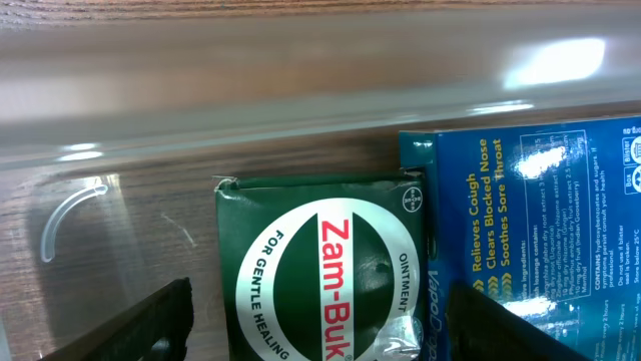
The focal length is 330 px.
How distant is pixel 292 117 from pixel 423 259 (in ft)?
0.215

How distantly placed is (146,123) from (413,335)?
4.37 inches

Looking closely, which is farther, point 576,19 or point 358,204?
point 576,19

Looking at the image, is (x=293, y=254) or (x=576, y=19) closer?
(x=293, y=254)

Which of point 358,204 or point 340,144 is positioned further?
point 340,144

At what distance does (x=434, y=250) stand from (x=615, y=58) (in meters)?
0.130

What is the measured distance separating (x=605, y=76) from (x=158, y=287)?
0.205 meters

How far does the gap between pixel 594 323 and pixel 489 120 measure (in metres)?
0.080

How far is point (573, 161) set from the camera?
100 mm

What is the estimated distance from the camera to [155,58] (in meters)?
0.107

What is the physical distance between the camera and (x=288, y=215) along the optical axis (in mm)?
89

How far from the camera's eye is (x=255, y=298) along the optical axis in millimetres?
89

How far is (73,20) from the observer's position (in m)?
0.101

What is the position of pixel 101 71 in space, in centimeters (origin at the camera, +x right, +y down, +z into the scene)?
(-7.1, -3.5, 10.4)

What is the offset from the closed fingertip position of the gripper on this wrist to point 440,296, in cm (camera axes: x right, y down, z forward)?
(3.8, 0.2, 0.6)

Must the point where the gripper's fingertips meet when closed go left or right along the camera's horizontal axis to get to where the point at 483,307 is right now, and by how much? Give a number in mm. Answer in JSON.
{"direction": "right", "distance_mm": 39}

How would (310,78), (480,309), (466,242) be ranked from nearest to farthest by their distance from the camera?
(480,309), (466,242), (310,78)

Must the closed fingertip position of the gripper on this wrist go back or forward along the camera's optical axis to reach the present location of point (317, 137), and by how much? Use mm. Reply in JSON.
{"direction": "forward", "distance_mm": 26}

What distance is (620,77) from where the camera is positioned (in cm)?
14.5

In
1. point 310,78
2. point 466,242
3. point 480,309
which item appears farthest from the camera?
point 310,78

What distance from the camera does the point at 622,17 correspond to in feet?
0.464

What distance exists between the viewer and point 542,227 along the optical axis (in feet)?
0.330

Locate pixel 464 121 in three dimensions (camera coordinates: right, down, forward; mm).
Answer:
(58, -24, 132)

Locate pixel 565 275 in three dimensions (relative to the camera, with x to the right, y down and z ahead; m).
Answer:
(0.078, 0.030, 0.104)

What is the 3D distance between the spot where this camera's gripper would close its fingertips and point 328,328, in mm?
10

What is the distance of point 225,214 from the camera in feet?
0.282

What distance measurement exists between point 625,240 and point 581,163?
3.1 centimetres
